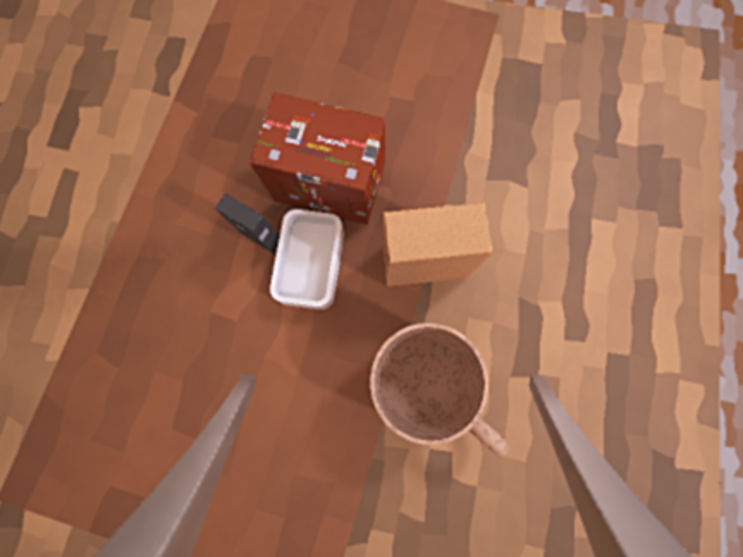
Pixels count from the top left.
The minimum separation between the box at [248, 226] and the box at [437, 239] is 79 millimeters.
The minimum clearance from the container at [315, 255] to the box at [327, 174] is 5 millimeters.
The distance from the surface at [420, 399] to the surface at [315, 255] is 133 millimeters.
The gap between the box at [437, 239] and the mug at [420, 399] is 36 millimeters.
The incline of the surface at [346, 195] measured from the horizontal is 89°.
